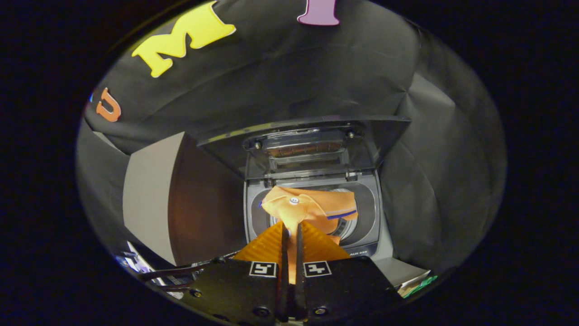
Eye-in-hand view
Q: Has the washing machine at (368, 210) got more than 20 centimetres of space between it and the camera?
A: yes
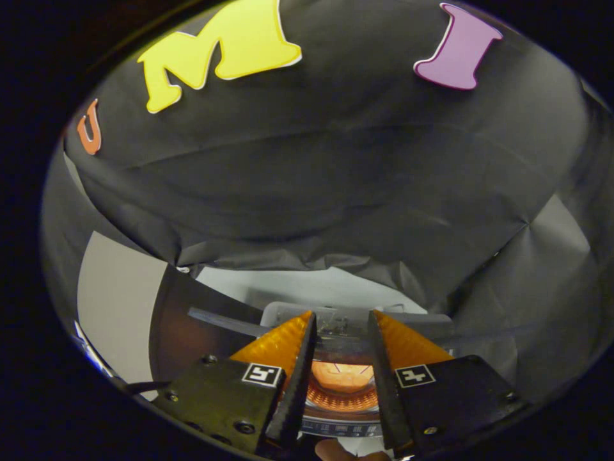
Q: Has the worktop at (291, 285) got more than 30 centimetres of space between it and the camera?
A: yes
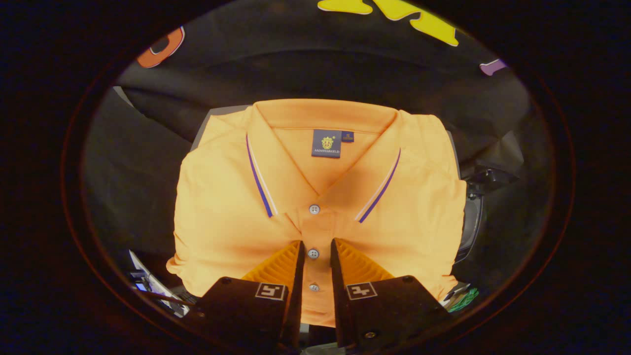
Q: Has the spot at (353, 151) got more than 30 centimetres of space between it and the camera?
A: no
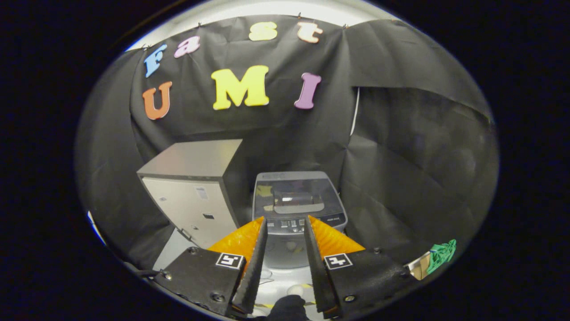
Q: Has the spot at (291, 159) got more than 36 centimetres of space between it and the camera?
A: yes
